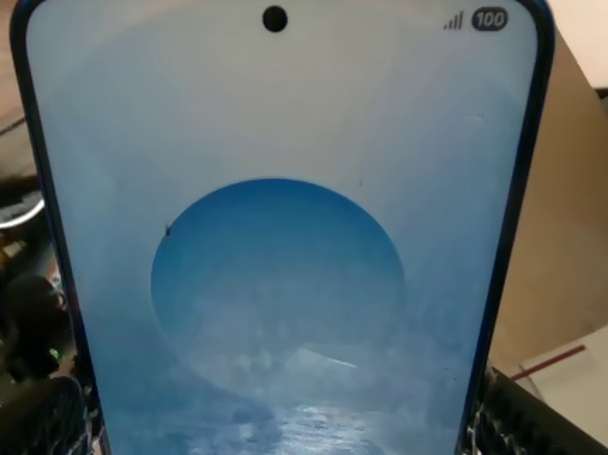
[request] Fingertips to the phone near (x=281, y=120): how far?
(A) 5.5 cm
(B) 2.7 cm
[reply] (A)
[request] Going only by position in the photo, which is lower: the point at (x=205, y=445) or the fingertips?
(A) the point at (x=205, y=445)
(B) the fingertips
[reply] (A)
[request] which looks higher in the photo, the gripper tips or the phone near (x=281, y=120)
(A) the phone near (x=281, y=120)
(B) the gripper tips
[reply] (A)
